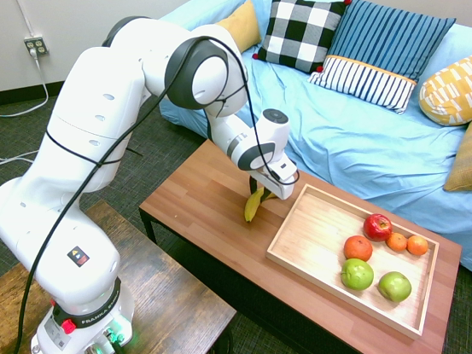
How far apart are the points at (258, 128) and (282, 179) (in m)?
0.17
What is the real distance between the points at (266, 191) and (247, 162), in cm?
24.8
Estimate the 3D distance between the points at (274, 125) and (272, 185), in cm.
22.6
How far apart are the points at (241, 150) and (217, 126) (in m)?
0.09
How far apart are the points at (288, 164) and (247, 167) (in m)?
0.17
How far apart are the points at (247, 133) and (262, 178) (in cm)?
21.4
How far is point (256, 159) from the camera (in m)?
0.84
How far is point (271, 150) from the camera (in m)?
0.86
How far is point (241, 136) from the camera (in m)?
0.87
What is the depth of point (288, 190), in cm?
98.3
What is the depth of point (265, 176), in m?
1.02
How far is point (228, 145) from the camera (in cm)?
87.6
